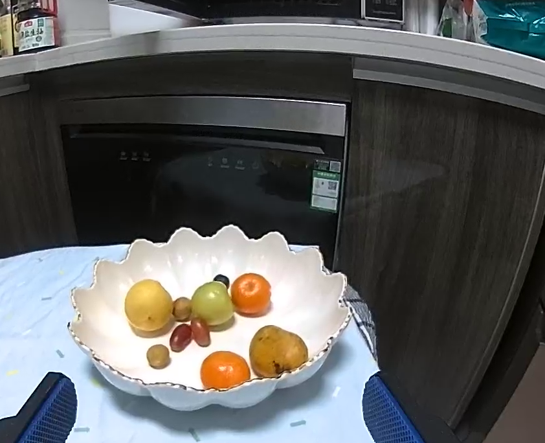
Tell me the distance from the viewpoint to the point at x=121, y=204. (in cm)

78.4cm.

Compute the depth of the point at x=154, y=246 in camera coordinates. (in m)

0.490m.

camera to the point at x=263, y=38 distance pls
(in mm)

544mm.

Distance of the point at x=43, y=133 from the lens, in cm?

76.1cm.

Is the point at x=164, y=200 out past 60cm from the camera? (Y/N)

Y.

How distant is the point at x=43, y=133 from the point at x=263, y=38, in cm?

53.6cm.

